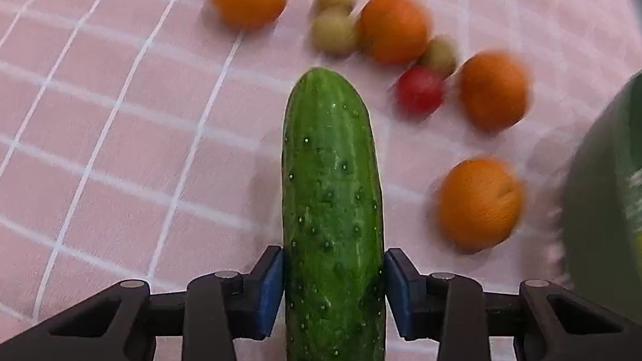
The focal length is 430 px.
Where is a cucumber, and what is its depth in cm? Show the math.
Pixel: (331, 190)
Endpoints: (283, 223), (382, 221)
Apparent size = √((382 − 283)² + (223 − 221)²) = 99 px
Physical size ≈ 3.2 cm
Distance from the camera = focal length × physical size ÷ apparent size = 430 × 3.2 ÷ 99 = 13.9 cm
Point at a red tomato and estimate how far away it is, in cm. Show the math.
Pixel: (418, 91)
Endpoints: (419, 66), (419, 116)
Apparent size = 116 − 66 = 50 px
Physical size ≈ 2.8 cm
Distance from the camera = focal length × physical size ÷ apparent size = 430 × 2.8 ÷ 50 = 24.1 cm
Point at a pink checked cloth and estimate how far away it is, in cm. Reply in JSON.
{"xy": [91, 135], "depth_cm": 18.8}
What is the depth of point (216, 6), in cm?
22.1
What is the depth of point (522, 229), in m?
0.238
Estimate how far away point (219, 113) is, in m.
0.213
